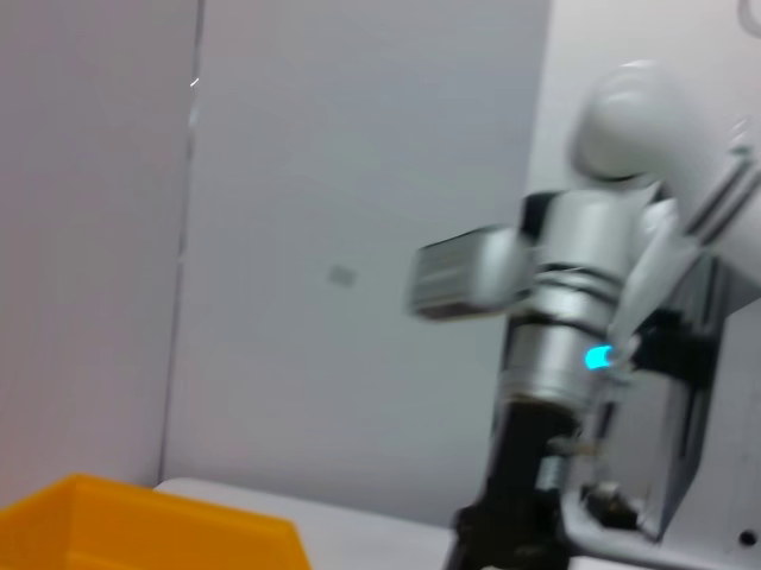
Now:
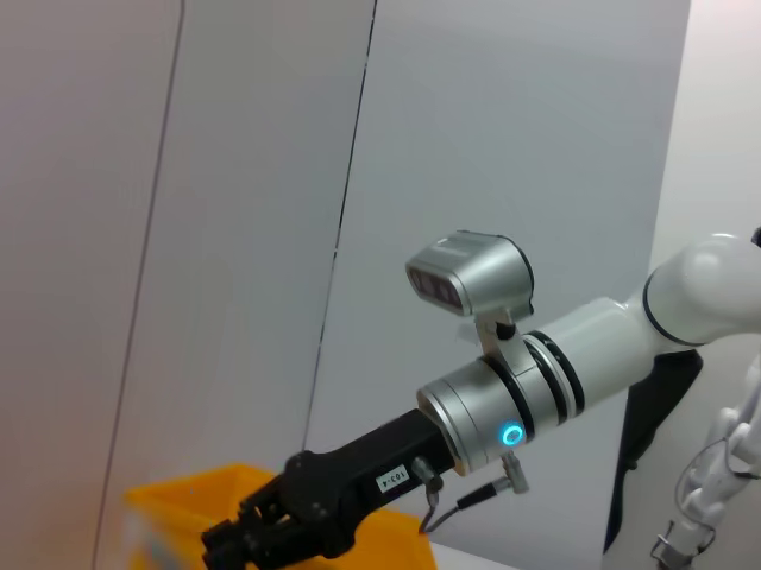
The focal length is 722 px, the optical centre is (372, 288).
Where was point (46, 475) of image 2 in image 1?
out of view
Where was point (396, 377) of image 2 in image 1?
[266, 329]
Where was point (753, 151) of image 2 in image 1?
[614, 46]
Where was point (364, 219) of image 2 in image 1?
[215, 154]
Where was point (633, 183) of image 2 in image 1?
[506, 105]
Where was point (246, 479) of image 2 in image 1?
[90, 491]
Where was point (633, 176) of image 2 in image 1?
[506, 97]
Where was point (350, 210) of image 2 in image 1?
[197, 145]
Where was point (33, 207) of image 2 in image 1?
out of view
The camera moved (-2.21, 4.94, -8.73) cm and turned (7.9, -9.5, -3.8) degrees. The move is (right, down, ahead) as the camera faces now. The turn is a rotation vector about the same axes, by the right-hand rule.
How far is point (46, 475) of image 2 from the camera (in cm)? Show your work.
In image 1: out of view, so can't triangulate
Depth ≈ 53.6 cm
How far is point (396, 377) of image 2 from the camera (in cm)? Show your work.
In image 1: (266, 329)
Lens distortion: small
Without the rotation = (266, 329) rotated by (-7.9, 9.5, 3.8) degrees = (380, 426)
Shift in y = 426 - 377 = 49 px
Pixels from centre = 426 - 288 = 138 px
Depth = (focal length × move down - pixels from centre × move ahead) / shift = (722 × 4.94 - 138 × (-8.73)) / 49 = (3566.68 - (-1204.74)) / 49 = 4771.42 / 49 = 97.4 cm
